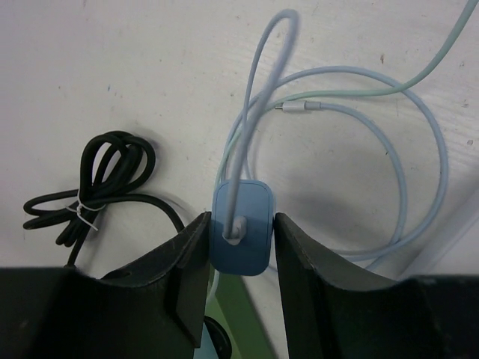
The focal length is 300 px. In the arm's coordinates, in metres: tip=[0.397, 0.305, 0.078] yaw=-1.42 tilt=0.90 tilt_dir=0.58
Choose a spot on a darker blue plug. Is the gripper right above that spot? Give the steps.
Darker blue plug: at (243, 241)
Where the gripper would land: (242, 219)
Gap right in the picture ≈ 0.006 m
Gap up in the picture ≈ -0.007 m
Picture right, in the arm's axes = (cos(yaw), sin(yaw)) = (cos(-1.42), sin(-1.42)) = (0.150, -0.989)
Picture up, in the arm's axes = (-sin(yaw), cos(yaw)) = (0.989, 0.150)
Move = gap right · picture right + gap up · picture up = 0.006 · (0.150, -0.989) + (-0.007) · (0.989, 0.150) = (-0.006, -0.007) m
New position = tip + move = (0.397, 0.305) + (-0.006, -0.007) = (0.391, 0.298) m
Length of the move = √((-0.006)² + (-0.007)²) = 0.009 m
Lined up (within 0.02 m)? 0.009 < 0.02, so yes
